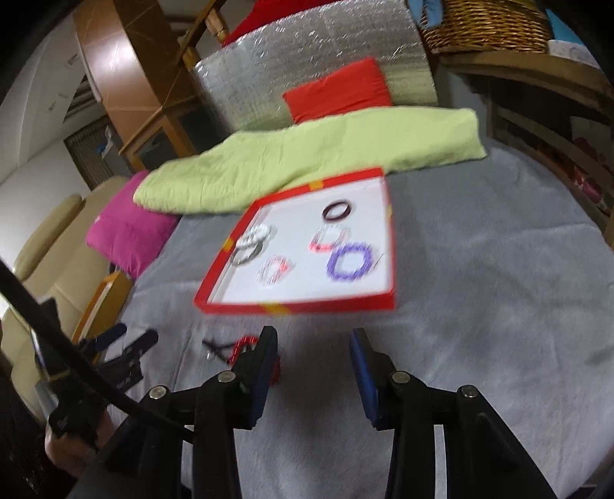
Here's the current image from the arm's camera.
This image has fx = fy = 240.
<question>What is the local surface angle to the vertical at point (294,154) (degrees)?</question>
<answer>63°</answer>
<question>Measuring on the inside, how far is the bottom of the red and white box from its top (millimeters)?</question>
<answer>22 millimeters</answer>
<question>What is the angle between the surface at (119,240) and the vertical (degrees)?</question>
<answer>51°</answer>
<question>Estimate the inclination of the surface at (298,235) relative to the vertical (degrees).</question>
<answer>88°</answer>
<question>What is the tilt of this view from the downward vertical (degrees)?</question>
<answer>54°</answer>
